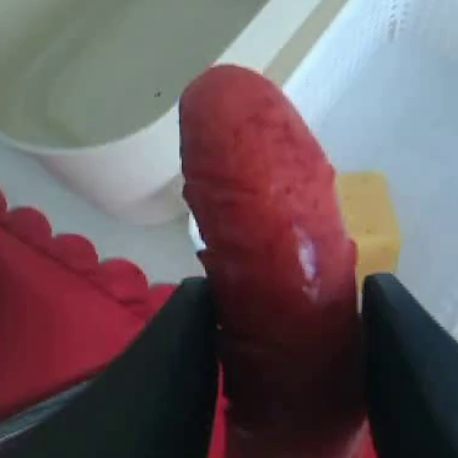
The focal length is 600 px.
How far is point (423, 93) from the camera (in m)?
0.39
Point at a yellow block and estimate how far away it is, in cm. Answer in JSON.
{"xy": [365, 199], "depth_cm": 34.2}
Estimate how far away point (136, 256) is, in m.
0.36
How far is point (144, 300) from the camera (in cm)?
34.9
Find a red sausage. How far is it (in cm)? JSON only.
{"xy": [278, 260], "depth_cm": 9.7}
